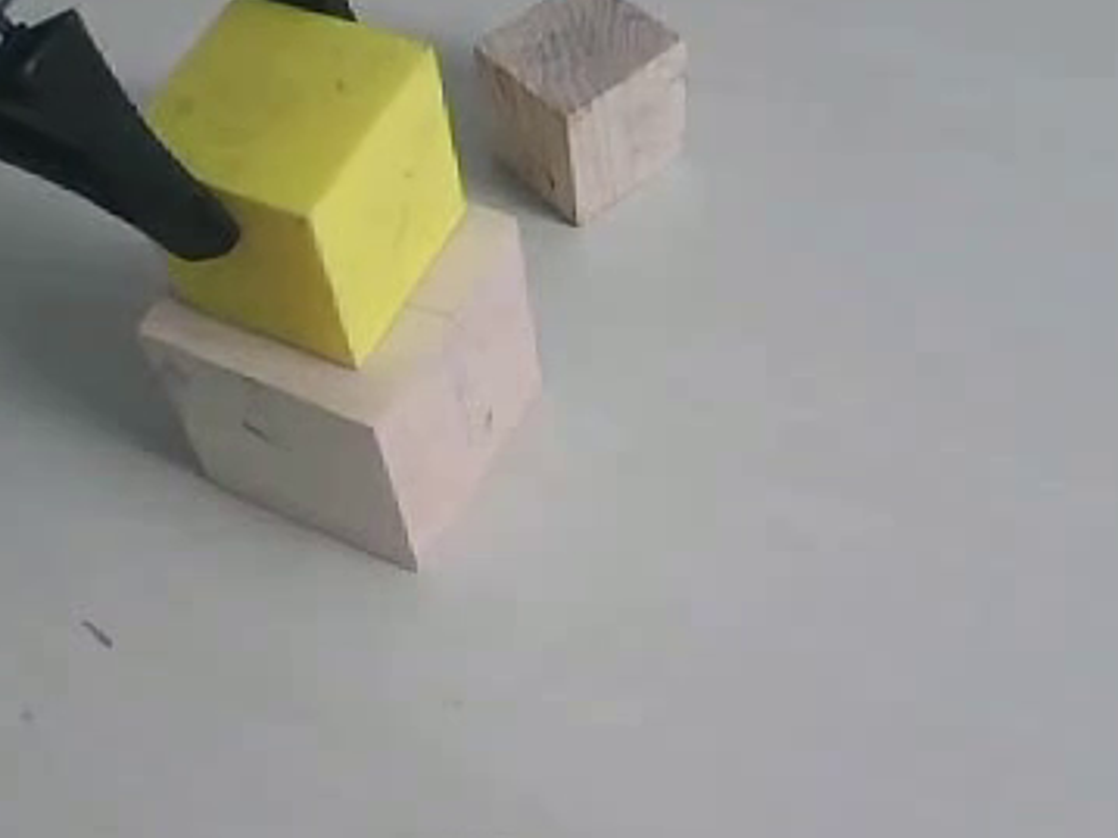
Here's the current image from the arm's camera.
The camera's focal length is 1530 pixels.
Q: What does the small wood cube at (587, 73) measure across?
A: It measures about 7.1 cm.
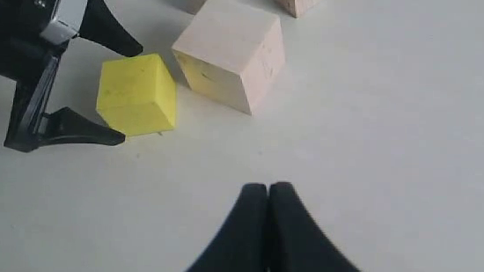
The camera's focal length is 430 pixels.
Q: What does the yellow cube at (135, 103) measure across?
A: It measures about 8.3 cm.
